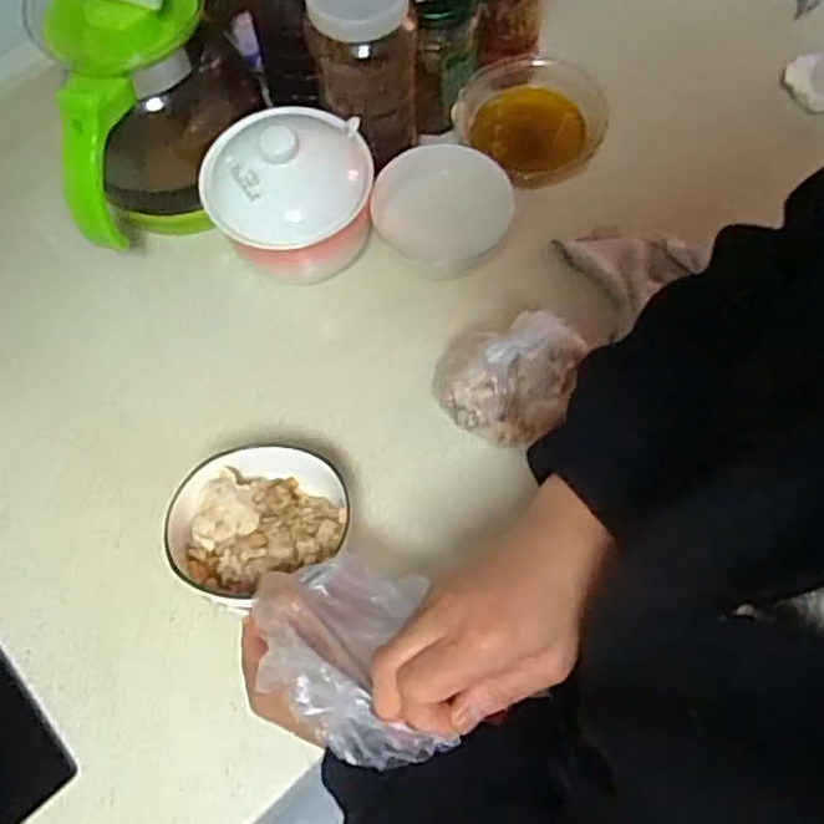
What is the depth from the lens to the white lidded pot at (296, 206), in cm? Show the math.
Edge pixels: (290, 106), (290, 283)
Physical size parallel to the image plane ≈ 13.9 cm
Size in the image = 283 − 106 = 177 px
Focal length ≈ 740 px
Depth = focal length × physical size ÷ size in the image = 740 × 13.9 ÷ 177 = 58.1 cm
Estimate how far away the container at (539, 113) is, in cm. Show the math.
Edge pixels: (451, 117), (608, 117)
Physical size parallel to the image plane ≈ 13.6 cm
Size in the image = 608 − 451 = 157 px
Depth = focal length × physical size ÷ size in the image = 740 × 13.6 ÷ 157 = 64.1 cm
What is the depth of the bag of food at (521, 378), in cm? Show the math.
Edge pixels: (433, 378), (575, 378)
Physical size parallel to the image plane ≈ 10.1 cm
Size in the image = 575 − 433 = 142 px
Depth = focal length × physical size ÷ size in the image = 740 × 10.1 ÷ 142 = 52.6 cm
